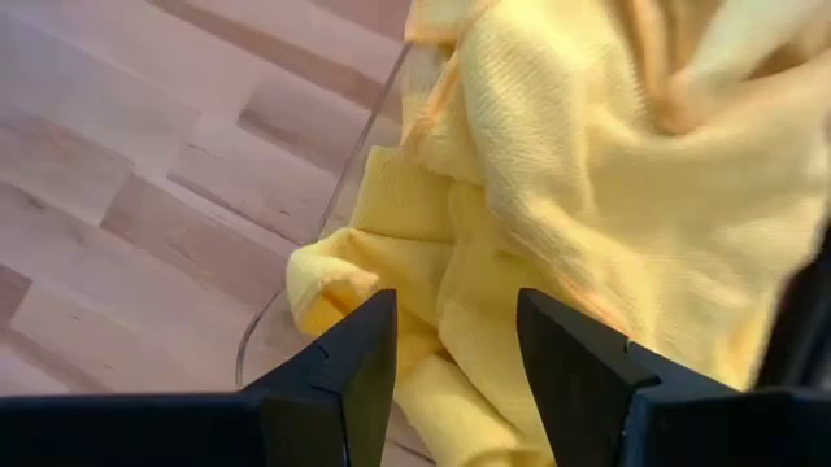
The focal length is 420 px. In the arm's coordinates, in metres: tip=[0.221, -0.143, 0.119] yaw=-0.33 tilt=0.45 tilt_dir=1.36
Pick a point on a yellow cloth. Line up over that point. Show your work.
Yellow cloth: pixel (604, 174)
Where the gripper would land: (460, 295)
Offset right in the picture ≈ 0.045 m
Offset up in the picture ≈ 0.040 m
Picture right, in the arm's axes = (cos(yaw), sin(yaw)) = (cos(-0.33), sin(-0.33)) = (0.946, -0.324)
Picture up, in the arm's axes = (-sin(yaw), cos(yaw)) = (0.324, 0.946)
Move = offset right × picture right + offset up × picture up = 0.045 × (0.946, -0.324) + 0.040 × (0.324, 0.946) = (0.056, 0.023) m
New position = tip + move = (0.221, -0.143) + (0.056, 0.023) = (0.277, -0.120) m
Distance to move = √(0.056² + 0.023²) = 0.061 m
Already lined up (within 0.02 m)? 0.061 ≥ 0.02, so no
